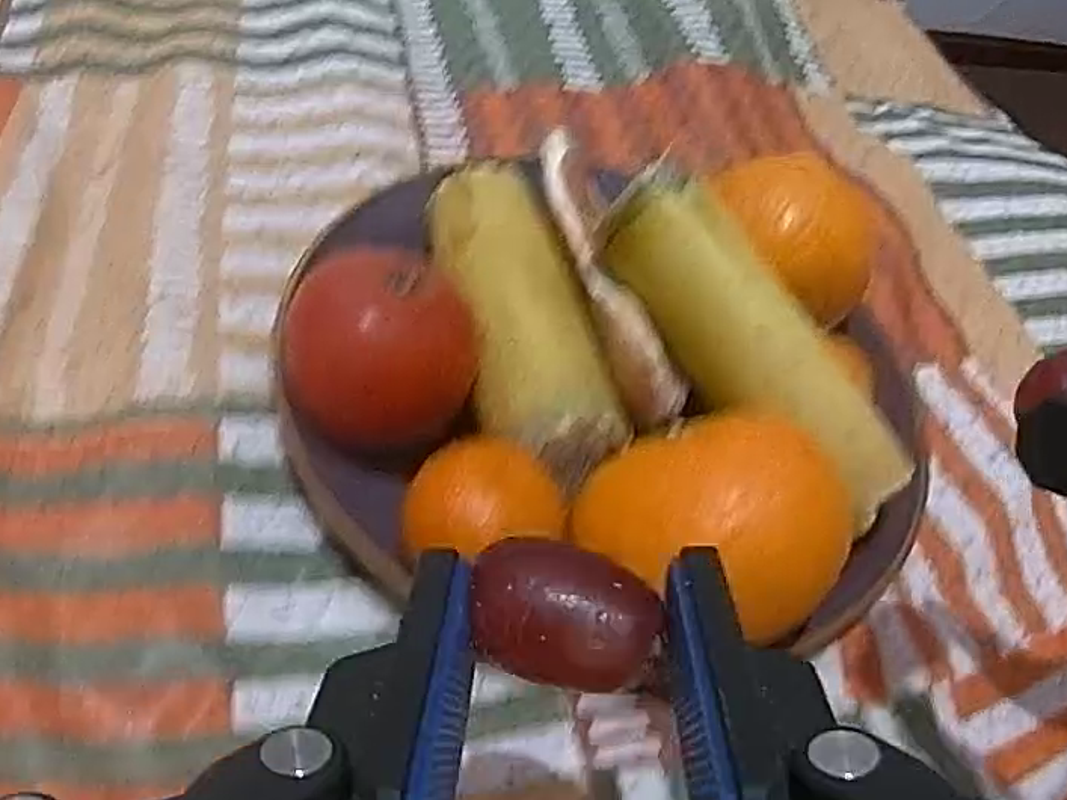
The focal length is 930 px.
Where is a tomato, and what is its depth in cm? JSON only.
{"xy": [376, 340], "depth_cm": 21.3}
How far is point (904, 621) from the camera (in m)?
0.24
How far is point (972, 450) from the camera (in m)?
0.29
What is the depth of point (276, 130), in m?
0.34
